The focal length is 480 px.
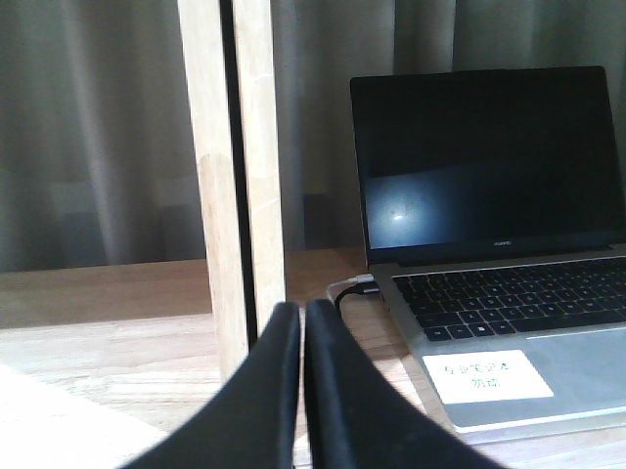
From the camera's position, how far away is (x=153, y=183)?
62.5 centimetres

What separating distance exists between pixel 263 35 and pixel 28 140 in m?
0.494

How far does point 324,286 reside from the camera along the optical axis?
20.22 inches

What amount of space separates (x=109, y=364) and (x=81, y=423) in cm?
6.0

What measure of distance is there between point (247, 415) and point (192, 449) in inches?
0.47

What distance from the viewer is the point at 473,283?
485mm

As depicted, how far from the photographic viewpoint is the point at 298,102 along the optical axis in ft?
1.980

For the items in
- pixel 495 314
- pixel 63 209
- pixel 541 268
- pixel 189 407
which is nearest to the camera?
pixel 189 407

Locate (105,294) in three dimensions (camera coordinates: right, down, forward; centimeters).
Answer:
(-20.0, 8.4, 50.0)

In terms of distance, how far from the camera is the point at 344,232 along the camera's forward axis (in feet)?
2.211

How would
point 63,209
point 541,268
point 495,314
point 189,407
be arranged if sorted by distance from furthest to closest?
point 63,209 > point 541,268 > point 495,314 > point 189,407

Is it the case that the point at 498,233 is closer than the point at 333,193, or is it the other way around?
the point at 498,233

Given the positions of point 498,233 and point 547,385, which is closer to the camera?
point 547,385

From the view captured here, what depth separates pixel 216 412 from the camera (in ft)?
0.244

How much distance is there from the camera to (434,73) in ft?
1.789

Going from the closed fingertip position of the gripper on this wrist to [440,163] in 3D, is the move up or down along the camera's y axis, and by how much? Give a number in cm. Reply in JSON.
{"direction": "up", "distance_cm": 8.5}

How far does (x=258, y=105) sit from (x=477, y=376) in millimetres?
266

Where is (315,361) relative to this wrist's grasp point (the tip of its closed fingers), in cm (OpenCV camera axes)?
(0.3, 0.2, -1.7)

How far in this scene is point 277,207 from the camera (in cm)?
26.3

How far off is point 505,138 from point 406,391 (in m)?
0.320

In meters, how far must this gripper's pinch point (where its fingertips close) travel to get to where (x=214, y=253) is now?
0.146

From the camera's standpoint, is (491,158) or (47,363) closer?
(47,363)

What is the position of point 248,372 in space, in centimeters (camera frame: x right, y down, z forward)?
(-0.9, 2.9, 8.7)

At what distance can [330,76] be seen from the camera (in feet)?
1.959

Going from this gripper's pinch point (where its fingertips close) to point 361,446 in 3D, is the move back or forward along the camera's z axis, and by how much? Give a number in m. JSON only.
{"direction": "back", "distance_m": 0.054}

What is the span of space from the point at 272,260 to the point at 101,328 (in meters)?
0.242

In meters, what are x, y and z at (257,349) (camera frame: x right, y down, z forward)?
(-0.008, 0.027, 0.097)
